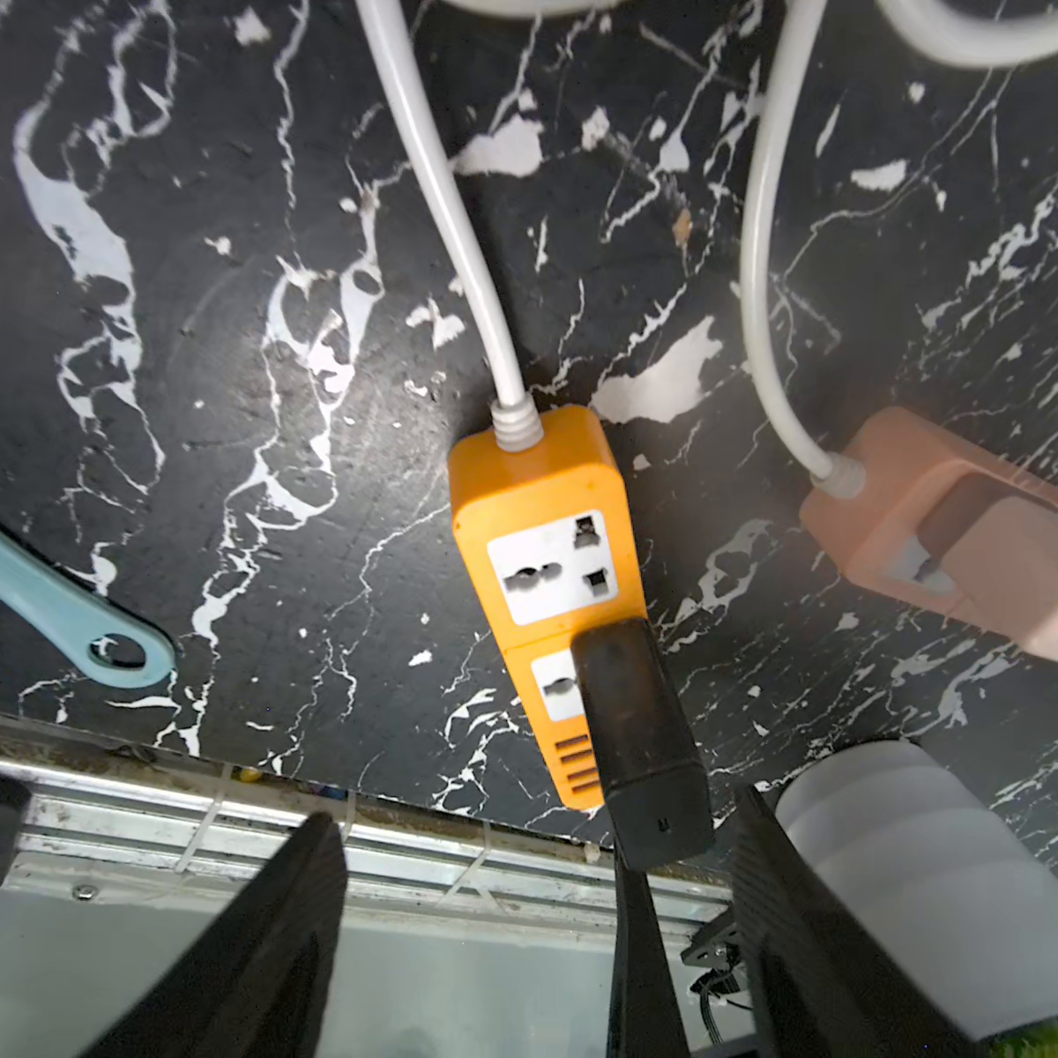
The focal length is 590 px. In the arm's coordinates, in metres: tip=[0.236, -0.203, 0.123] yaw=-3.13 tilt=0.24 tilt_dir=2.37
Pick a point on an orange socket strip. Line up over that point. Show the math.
Orange socket strip: at (542, 526)
Spot straight below the gripper: (493, 530)
Error right in the image ≈ 0.013 m
Error up in the image ≈ 0.000 m
Image right, in the arm's axes = (cos(yaw), sin(yaw)) = (cos(-3.13), sin(-3.13)) = (-1.000, -0.012)
Image up, in the arm's axes = (-sin(yaw), cos(yaw)) = (0.012, -1.000)
Move = error right × image right + error up × image up = 0.013 × (-1.000, -0.012) + 0.000 × (0.012, -1.000) = (-0.013, 0.000) m
New position = tip + move = (0.236, -0.203) + (-0.013, 0.000) = (0.223, -0.203) m
Distance to move = √((-0.013)² + 0.000²) = 0.013 m
Lined up already (within 0.02 m)? 0.013 < 0.02, so yes
